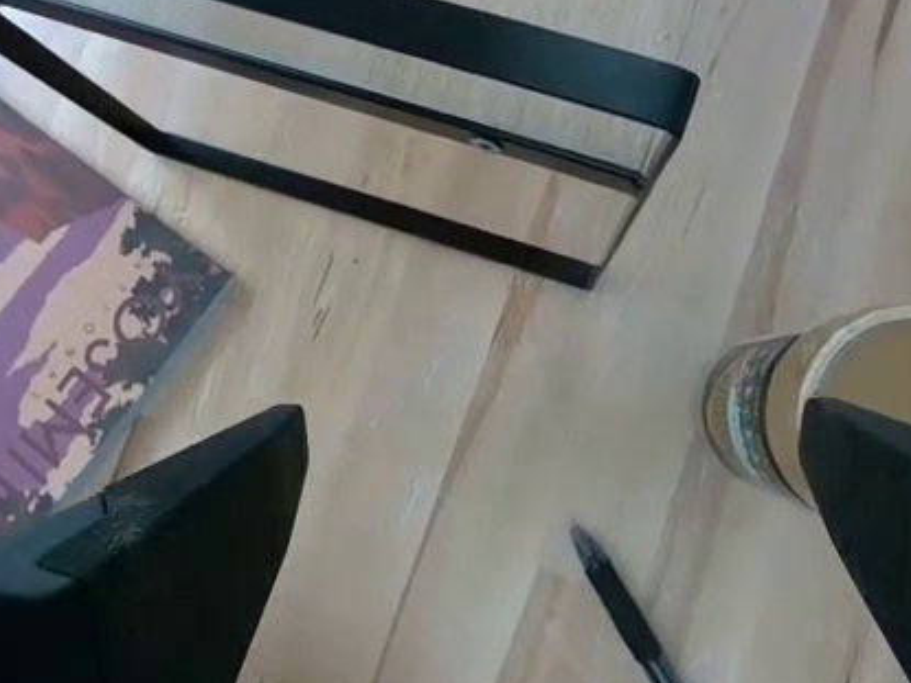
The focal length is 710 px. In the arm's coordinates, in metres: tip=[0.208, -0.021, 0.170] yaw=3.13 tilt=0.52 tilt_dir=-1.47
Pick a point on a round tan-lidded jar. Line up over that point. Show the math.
Round tan-lidded jar: pixel (901, 361)
Spot straight below the gripper: (533, 425)
Offset right in the image ≈ 0.090 m
Offset up in the image ≈ 0.016 m
Image right, in the arm's axes = (cos(yaw), sin(yaw)) = (cos(3.13), sin(3.13)) = (-1.000, 0.012)
Image up, in the arm's axes = (-sin(yaw), cos(yaw)) = (-0.012, -1.000)
Move = offset right * image right + offset up * image up = 0.090 * (-1.000, 0.012) + 0.016 * (-0.012, -1.000) = (-0.090, -0.015) m
New position = tip + move = (0.208, -0.021) + (-0.090, -0.015) = (0.118, -0.036) m
Length of the move = sqrt((-0.090)^2 + (-0.015)^2) = 0.091 m
Lined up before moving (within 0.02 m)? 0.091 >= 0.02, so no
